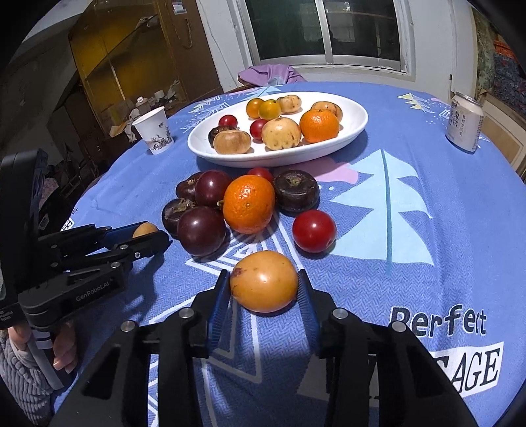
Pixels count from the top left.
the bigger yellow-orange fruit at <264, 281> is the destination; in depth from the camera, the white dish at <329, 149> goes closer
Along the camera's depth axis, the white dish at <329, 149> relative to the red tomato at <314, 231> is farther.
The answer for where the red tomato at <314, 231> is vertically in the image relative to the white dish at <329, 149> is down.
